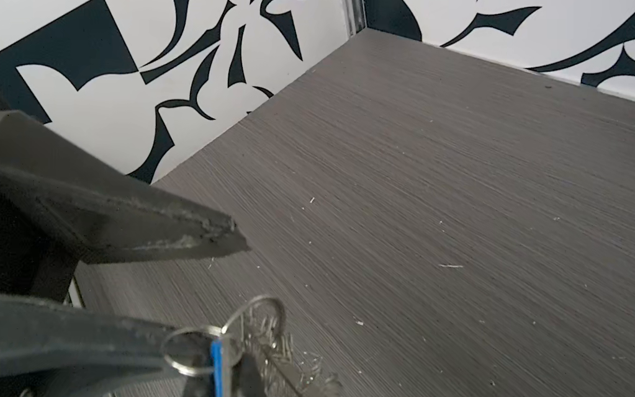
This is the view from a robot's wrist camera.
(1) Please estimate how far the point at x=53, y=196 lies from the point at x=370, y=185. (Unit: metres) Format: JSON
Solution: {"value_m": 0.518}
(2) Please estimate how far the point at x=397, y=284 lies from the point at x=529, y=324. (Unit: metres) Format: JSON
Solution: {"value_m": 0.119}
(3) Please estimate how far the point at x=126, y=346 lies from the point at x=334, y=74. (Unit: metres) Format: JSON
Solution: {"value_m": 0.755}
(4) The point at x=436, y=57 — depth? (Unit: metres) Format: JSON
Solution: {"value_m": 0.775}
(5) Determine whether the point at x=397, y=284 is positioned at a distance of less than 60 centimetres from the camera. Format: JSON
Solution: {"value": true}
